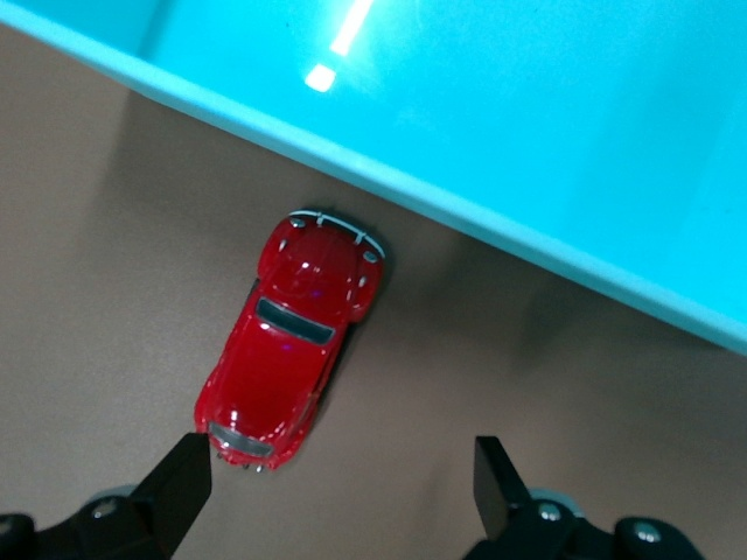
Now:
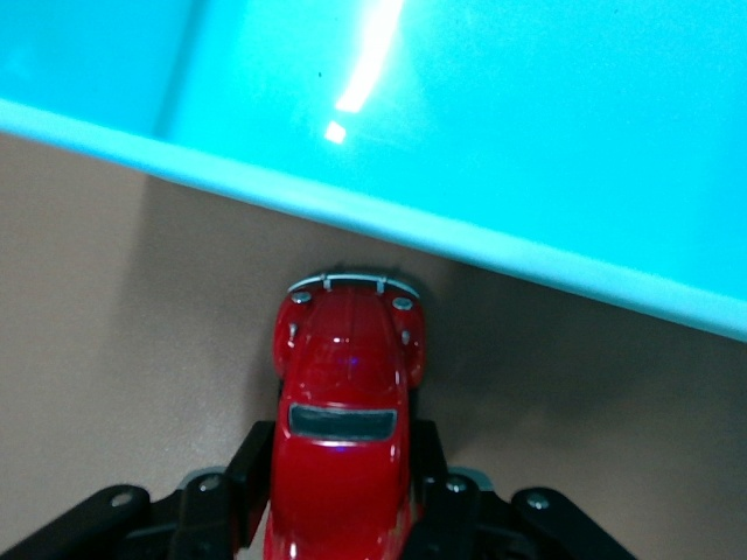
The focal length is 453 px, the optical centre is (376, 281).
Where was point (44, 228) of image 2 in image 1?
[32, 124]
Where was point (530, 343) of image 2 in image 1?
[433, 268]
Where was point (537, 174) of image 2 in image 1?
[455, 133]
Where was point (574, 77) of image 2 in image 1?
[495, 58]
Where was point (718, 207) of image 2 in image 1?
[590, 178]
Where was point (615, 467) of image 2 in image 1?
[486, 370]
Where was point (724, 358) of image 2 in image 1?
[578, 296]
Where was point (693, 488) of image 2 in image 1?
[541, 391]
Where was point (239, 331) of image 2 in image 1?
[199, 233]
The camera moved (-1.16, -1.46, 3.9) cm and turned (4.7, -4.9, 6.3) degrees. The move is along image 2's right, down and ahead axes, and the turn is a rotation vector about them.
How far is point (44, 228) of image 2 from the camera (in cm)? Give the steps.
Same point in image 1: (32, 124)
Lens distortion: small
With the camera's turn undone = (32, 124) rotated by (-4.7, 4.9, -6.3) degrees = (84, 206)
Shift in x = 84 − 44 = 40 px
Pixels from centre = 84 − 376 = -292 px
Depth = (focal length × move right − pixels from centre × move ahead) / shift = (453 × (-1.16) − (-292) × 3.9) / 40 = (-525.48 − (-1138.8)) / 40 = 613.32 / 40 = 15.3 cm
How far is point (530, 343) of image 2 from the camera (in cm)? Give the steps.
Same point in image 1: (433, 268)
Lens distortion: small
With the camera's turn undone = (433, 268) rotated by (-4.7, 4.9, -6.3) degrees = (473, 297)
Shift in x = 473 − 530 = -57 px
Pixels from centre = 473 − 376 = 97 px
Depth = (focal length × move right − pixels from centre × move ahead) / shift = (453 × (-1.16) − 97 × 3.9) / (-57) = (-525.48 − 378.3) / (-57) = -903.78 / (-57) = 15.9 cm
